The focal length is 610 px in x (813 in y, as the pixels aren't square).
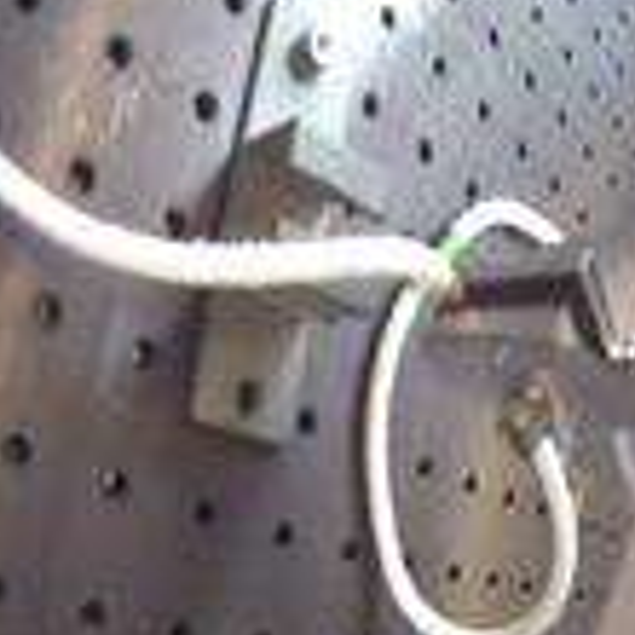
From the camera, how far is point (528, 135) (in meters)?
0.225

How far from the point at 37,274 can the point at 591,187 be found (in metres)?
0.230

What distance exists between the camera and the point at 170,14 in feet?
0.463

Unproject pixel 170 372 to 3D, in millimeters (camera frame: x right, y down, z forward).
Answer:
(-35, 10, 143)

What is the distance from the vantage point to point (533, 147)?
0.747 feet

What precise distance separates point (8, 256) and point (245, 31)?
7.5 centimetres

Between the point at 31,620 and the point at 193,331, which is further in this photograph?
the point at 193,331

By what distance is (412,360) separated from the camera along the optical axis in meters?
0.189

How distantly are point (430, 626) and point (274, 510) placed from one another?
0.058 meters

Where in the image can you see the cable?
(181, 245)

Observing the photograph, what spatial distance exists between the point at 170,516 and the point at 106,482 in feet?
0.057

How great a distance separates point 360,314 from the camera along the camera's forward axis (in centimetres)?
14.5

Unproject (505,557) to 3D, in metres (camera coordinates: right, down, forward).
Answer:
(0.072, 0.070, 0.220)

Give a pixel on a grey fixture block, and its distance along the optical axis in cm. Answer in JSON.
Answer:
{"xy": [256, 360], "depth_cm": 15.3}

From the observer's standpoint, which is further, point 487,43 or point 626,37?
point 626,37

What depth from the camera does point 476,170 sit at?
0.207 meters

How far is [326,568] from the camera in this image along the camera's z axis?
0.561 ft

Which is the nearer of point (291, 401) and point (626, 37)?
point (291, 401)

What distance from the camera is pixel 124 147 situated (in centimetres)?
13.5
